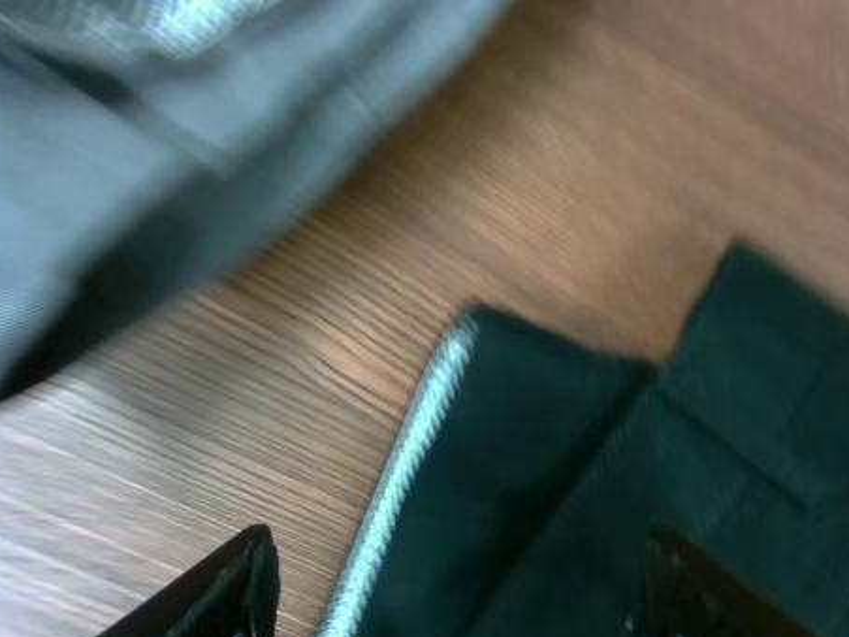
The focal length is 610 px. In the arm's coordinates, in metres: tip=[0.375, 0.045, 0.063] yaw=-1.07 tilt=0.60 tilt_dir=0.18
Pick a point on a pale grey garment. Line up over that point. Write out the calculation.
Pale grey garment: at (74, 191)
Where the gripper would land: (405, 493)
Gap right in the image ≈ -0.058 m
Gap up in the image ≈ 0.054 m
Image right, in the arm's axes = (cos(yaw), sin(yaw)) = (cos(-1.07), sin(-1.07)) = (0.480, -0.877)
Image up, in the arm's axes = (-sin(yaw), cos(yaw)) = (0.877, 0.480)
Move = gap right × image right + gap up × image up = -0.058 × (0.480, -0.877) + 0.054 × (0.877, 0.480) = (0.020, 0.077) m
Target = tip + move = (0.375, 0.045) + (0.020, 0.077) = (0.395, 0.122) m
Length of the move = √(0.020² + 0.077²) = 0.080 m
Lined up already (within 0.02 m)? 0.080 ≥ 0.02, so no
